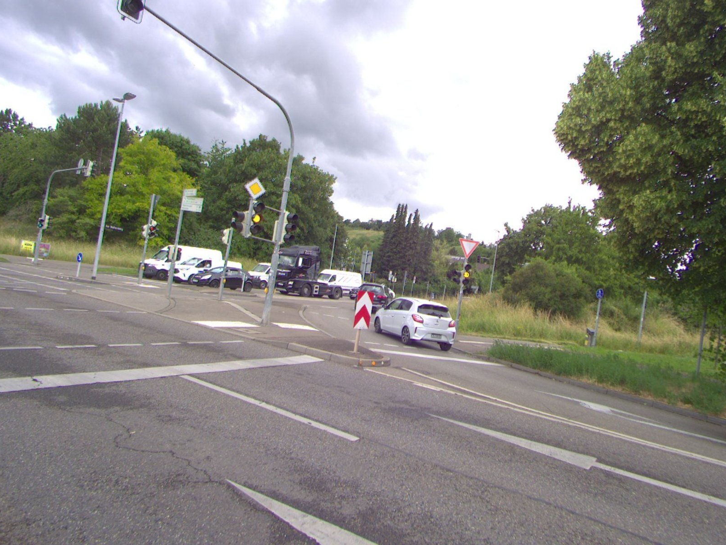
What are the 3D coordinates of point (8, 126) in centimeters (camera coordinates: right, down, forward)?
(-4404, -1750, 5936)

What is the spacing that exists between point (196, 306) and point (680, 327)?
33.5m

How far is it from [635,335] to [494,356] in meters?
14.3

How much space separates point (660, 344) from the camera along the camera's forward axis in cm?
2356

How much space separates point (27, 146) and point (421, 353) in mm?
62883

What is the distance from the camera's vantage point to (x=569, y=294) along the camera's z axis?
25.2 m

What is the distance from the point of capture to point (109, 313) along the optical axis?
439 inches

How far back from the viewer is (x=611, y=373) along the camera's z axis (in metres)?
10.3

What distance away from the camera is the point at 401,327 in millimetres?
14374

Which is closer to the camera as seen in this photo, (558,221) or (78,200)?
(558,221)

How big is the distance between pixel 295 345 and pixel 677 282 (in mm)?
10042

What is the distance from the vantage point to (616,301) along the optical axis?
31425 mm

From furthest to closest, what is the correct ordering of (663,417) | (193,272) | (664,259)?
(193,272), (664,259), (663,417)

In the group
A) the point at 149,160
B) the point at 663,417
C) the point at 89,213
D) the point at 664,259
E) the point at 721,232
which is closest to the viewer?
the point at 663,417

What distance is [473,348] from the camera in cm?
1597

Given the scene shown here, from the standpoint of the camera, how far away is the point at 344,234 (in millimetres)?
72293

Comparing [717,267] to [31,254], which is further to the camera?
[31,254]

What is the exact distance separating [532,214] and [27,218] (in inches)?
1997

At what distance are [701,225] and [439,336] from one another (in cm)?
716

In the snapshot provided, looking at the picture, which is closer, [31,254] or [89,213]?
[31,254]

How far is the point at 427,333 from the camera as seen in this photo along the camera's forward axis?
527 inches

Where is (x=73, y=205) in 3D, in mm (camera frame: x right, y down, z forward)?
(-28303, -6311, 46085)

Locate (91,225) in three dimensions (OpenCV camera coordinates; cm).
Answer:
(-2687, -444, 4652)
